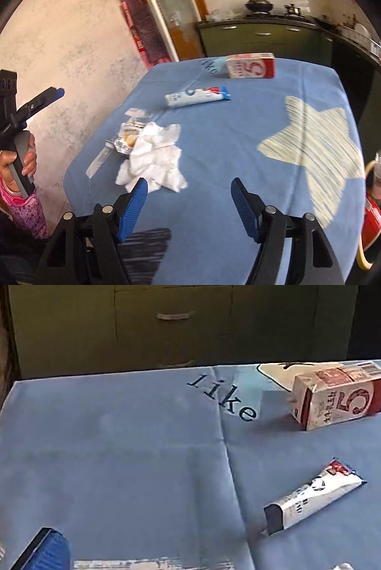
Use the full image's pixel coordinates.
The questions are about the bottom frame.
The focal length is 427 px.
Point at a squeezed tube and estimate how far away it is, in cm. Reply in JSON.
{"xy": [313, 496], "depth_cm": 32.9}
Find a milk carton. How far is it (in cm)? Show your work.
Location: (341, 394)
Edges: (335, 365), (348, 420)
Size in pixels = sqrt((348 - 335)^2 + (420 - 365)^2) = 57 px
Physical size ≈ 6.5 cm
Depth = focal length * physical size / size in pixels = 427 * 6.5 / 57 = 48.7 cm
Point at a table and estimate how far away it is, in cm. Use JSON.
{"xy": [116, 446], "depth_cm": 40.6}
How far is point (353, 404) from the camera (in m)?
0.470
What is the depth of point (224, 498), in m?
0.363
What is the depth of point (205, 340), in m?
1.715
